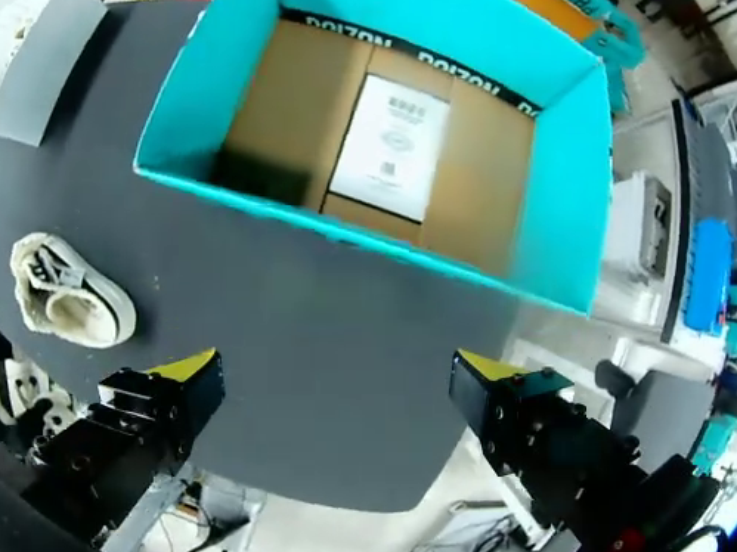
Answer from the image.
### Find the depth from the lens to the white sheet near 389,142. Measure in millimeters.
about 344 mm

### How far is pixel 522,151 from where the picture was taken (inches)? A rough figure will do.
about 14 in

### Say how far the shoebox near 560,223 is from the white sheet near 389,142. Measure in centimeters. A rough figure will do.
about 22 cm

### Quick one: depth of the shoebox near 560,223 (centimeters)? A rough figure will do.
about 30 cm

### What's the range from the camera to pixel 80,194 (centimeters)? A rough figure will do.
about 29 cm

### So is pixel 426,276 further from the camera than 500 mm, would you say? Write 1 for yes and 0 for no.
0

